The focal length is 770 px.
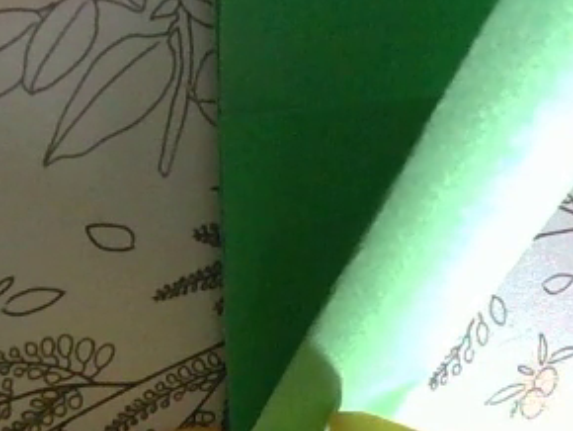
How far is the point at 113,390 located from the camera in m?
0.085

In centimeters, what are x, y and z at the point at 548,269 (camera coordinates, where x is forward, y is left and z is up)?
(11.7, -3.9, -0.8)

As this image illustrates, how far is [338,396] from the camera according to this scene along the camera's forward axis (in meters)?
0.098

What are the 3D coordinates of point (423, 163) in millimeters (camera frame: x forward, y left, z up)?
(91, -16, 6)

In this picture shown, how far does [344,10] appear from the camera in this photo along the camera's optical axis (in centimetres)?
8.5

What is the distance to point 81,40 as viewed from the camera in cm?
7.6

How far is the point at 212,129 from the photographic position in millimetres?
85

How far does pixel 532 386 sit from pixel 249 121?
0.214 feet

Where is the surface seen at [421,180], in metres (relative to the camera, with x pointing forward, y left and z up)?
(0.092, -0.016, 0.004)

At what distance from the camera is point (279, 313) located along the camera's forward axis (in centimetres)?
9.1

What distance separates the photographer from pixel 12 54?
2.88 inches

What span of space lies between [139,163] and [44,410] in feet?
0.092

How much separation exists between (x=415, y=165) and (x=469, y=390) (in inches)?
1.56

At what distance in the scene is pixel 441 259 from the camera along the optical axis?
0.100 m

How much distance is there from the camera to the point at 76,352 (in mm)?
82

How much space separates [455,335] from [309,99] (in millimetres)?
43
